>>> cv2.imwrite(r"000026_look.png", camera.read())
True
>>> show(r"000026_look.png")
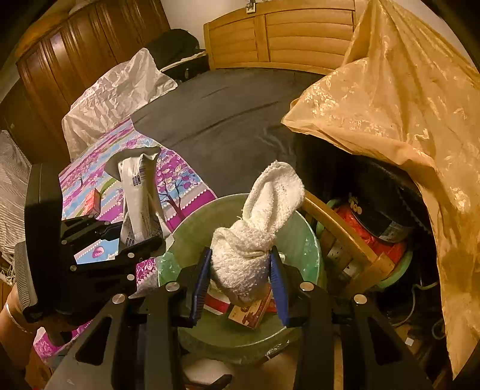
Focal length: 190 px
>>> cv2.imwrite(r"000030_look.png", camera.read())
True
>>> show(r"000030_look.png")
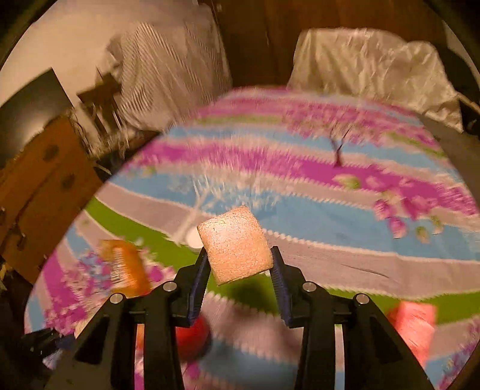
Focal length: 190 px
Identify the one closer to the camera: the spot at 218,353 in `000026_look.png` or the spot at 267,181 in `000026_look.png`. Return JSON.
{"answer": "spot at 267,181 in `000026_look.png`"}
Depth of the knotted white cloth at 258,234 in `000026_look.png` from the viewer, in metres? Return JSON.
{"answer_m": 0.115}
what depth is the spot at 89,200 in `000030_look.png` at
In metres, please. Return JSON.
{"answer_m": 0.790}
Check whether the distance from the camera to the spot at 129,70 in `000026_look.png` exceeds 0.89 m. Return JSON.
{"answer": true}
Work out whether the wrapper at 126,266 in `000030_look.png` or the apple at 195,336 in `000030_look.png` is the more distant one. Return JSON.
{"answer": "wrapper"}
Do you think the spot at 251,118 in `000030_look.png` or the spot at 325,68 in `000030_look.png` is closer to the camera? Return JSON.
{"answer": "spot at 251,118 in `000030_look.png`"}
